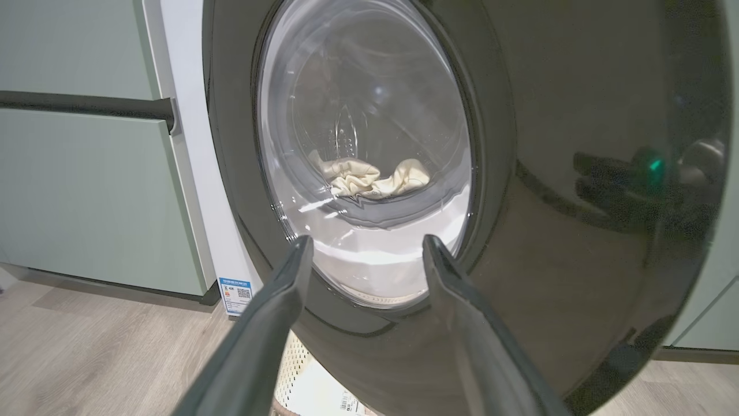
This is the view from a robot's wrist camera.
the spot at column 168, row 369/the spot at column 88, row 18 farther from lens: spot at column 168, row 369
camera-to-spot at column 117, row 186 distance (m): 0.471
distance the spot at column 168, row 369 to the spot at column 114, row 271 (m): 0.237
the spot at column 93, row 294 depth (m): 0.688
further back: the spot at column 124, row 398 or the spot at column 114, row 271: spot at column 114, row 271
distance from camera to the spot at column 120, row 320 (m): 0.637
true distance the spot at column 120, row 320 to the spot at column 93, row 294 (m): 0.137
